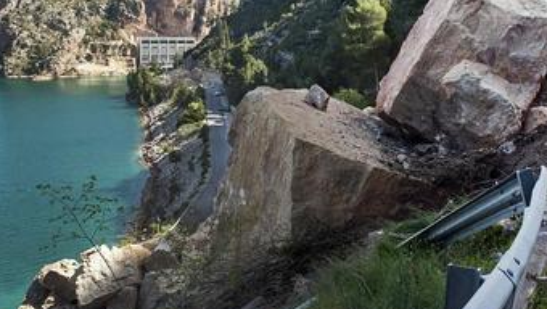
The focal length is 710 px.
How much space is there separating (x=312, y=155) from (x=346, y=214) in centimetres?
63

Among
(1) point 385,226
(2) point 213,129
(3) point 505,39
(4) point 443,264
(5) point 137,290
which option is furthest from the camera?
(2) point 213,129

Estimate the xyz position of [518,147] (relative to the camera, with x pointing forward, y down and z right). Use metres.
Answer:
(6.91, -0.07, 2.29)

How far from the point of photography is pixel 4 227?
89.2ft

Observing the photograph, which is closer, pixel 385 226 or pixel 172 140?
pixel 385 226

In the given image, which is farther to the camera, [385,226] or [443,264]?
[385,226]

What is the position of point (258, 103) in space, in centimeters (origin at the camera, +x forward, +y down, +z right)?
(796, -57, -17)

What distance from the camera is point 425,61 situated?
8017mm

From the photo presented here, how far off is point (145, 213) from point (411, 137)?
2194 centimetres

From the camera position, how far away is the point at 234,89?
48.2 meters

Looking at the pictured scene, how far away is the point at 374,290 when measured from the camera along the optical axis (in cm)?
406

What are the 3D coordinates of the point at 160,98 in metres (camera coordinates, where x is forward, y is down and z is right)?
(62.93, -4.96, -10.14)

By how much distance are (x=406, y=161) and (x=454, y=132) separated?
2.45 ft

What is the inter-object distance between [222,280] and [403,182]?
6.88 feet

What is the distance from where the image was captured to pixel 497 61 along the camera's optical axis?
782 centimetres

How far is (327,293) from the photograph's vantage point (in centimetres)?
452

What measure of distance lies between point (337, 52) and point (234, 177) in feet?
63.2

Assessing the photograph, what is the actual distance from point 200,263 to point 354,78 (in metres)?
17.9

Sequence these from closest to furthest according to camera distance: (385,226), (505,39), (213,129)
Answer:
(385,226)
(505,39)
(213,129)

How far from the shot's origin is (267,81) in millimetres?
41013

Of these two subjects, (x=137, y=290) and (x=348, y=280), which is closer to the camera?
(x=348, y=280)

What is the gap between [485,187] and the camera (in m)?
6.57

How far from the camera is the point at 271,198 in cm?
724
